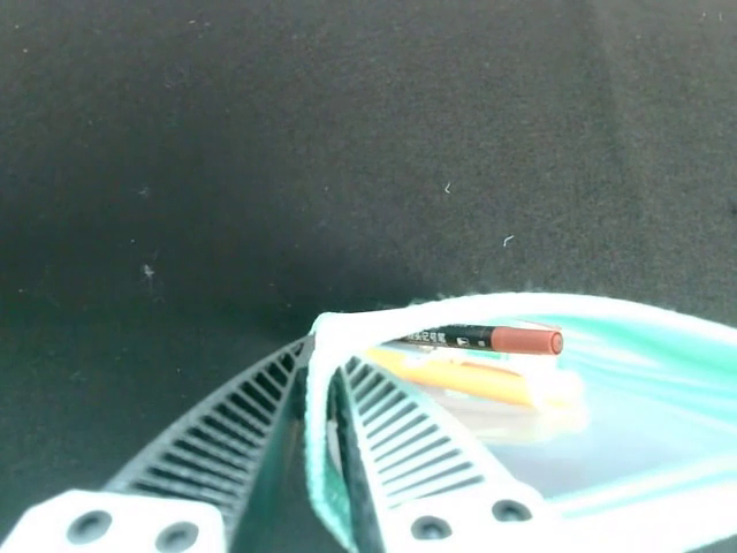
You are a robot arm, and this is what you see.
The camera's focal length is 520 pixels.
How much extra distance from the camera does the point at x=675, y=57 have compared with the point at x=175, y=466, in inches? 6.6 inches
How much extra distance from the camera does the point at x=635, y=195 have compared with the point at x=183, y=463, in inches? 6.6 inches
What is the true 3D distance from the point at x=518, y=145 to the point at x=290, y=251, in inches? 4.7 inches
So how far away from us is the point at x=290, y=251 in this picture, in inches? 9.6 inches
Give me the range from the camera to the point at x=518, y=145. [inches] 9.9 inches
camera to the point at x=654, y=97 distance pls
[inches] 10.0 inches
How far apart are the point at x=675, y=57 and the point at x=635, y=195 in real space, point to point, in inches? 2.7 inches
